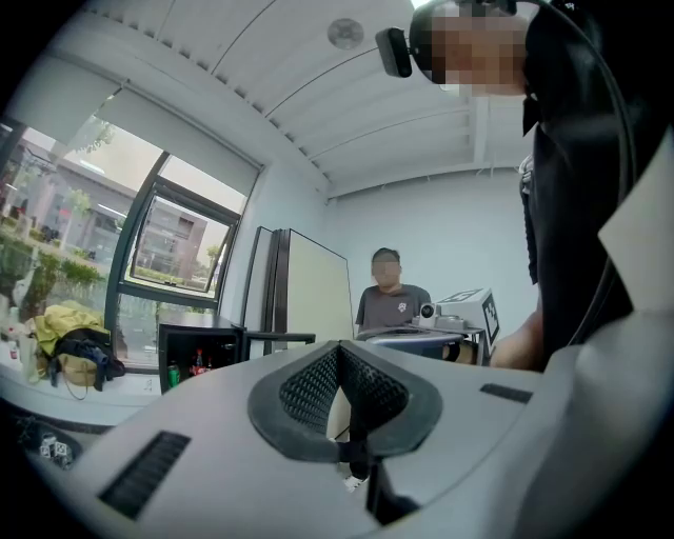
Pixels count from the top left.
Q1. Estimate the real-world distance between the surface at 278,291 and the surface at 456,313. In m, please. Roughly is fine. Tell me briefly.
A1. Approximately 1.1 metres.

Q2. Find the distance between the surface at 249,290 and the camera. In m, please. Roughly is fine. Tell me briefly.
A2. Close to 1.2 metres.

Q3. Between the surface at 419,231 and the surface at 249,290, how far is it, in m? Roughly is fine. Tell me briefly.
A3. ~1.8 metres

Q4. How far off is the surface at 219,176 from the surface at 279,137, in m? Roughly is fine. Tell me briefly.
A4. ~0.8 metres

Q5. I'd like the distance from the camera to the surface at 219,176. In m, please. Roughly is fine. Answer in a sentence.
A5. That's 1.2 metres.

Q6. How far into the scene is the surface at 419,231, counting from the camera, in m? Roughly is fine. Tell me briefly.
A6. Estimated at 1.6 metres.

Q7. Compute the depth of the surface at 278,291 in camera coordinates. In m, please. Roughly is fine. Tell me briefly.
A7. Estimated at 1.1 metres.

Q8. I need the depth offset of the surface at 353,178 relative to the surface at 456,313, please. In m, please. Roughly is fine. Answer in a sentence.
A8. The surface at 353,178 is 1.9 metres farther back.

